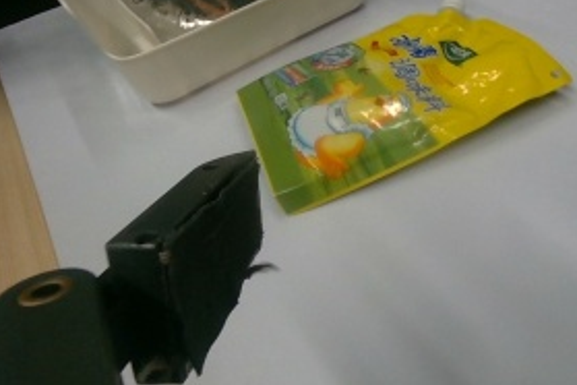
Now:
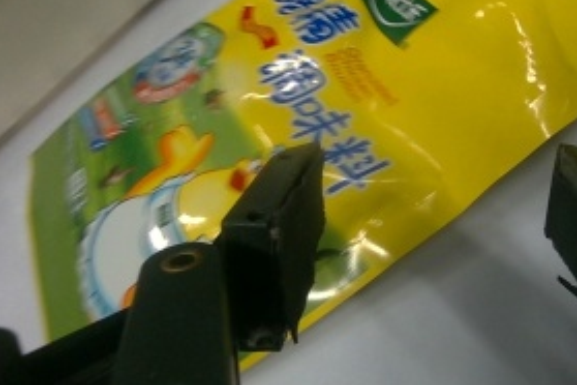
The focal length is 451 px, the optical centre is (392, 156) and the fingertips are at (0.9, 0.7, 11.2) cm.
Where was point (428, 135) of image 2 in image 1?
[470, 98]
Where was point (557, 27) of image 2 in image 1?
[532, 65]
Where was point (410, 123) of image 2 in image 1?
[460, 93]
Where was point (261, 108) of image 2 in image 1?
[390, 78]
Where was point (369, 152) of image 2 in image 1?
[442, 100]
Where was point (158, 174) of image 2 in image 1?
[333, 97]
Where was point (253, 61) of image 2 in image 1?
[385, 59]
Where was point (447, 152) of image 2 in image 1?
[479, 103]
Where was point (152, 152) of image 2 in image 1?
[329, 88]
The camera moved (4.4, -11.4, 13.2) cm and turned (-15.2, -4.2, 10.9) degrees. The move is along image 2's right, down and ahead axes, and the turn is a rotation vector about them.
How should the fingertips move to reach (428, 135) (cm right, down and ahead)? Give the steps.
In image 1: (470, 98)
Lens distortion: small
Without the rotation = (470, 98) rotated by (15.2, 4.2, -10.9) degrees = (486, -51)
Parallax in y = -51 - 135 = -186 px
Pixels from centre = -51 - 156 = -207 px
Depth = (focal length * move down - pixels from centre * move ahead) / parallax = (451 * (-11.4) - (-207) * 13.2) / (-186) = (-5141.4 - (-2732.4)) / (-186) = -2409 / (-186) = 13.0 cm
Right of the camera = (x - centre x) * depth / focal length = (428 - 392) * 13.0 / 451 = 1.0 cm
Down from the camera = (y - centre y) * depth / focal length = (135 - 156) * 13.0 / 451 = -0.6 cm
Offset = (right, down, depth) - fingertips = (1.0, -0.6, 13.0) - (0.9, 0.7, 11.2) = (0.1, -1.3, 1.8) cm
Between the fingers? no
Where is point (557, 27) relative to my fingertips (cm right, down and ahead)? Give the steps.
In image 1: (532, 65)
Lens distortion: small
Without the rotation = (532, 65) rotated by (15.2, 4.2, -10.9) degrees = (551, -107)
Parallax in y = -107 - 27 = -134 px
Pixels from centre = -107 - 156 = -263 px
Depth = (focal length * move down - pixels from centre * move ahead) / parallax = (451 * (-11.4) - (-263) * 13.2) / (-134) = (-5141.4 - (-3471.6)) / (-134) = -1669.8 / (-134) = 12.5 cm
Right of the camera = (x - centre x) * depth / focal length = (557 - 392) * 12.5 / 451 = 4.6 cm
Down from the camera = (y - centre y) * depth / focal length = (27 - 156) * 12.5 / 451 = -3.6 cm
Offset = (right, down, depth) - fingertips = (4.6, -3.6, 12.5) - (0.9, 0.7, 11.2) = (3.7, -4.3, 1.3) cm
Between the fingers? no
